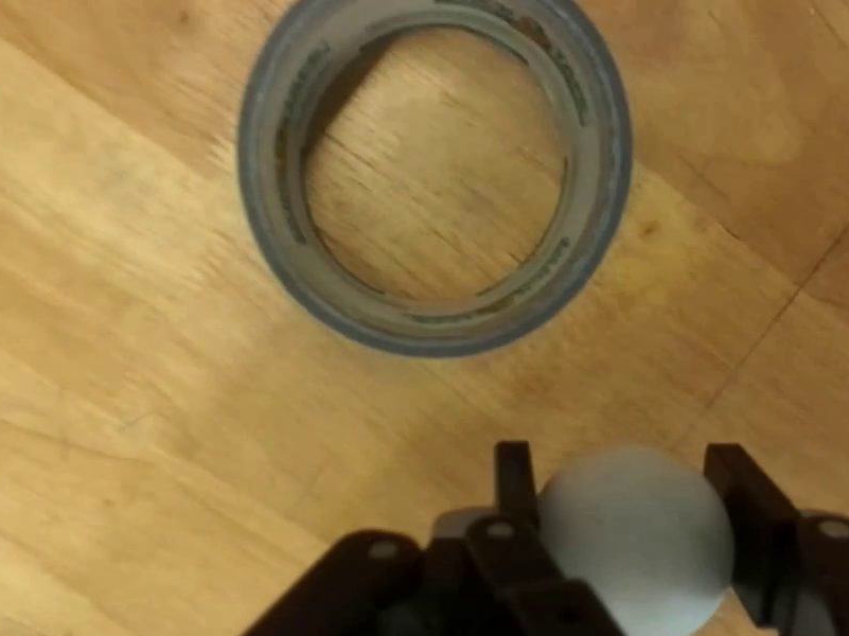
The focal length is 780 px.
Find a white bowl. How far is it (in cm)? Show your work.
Location: (637, 550)
Edges: (571, 460), (714, 610)
Size in the image = sqrt((714 - 571)^2 + (610 - 460)^2) = 207 px
Actual size ≈ 3.9 cm
Distance from the camera = focal length * actual size / size in the image = 780 * 3.9 / 207 = 14.7 cm
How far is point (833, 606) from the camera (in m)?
0.10
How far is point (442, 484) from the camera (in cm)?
24.9
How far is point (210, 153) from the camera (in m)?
0.22
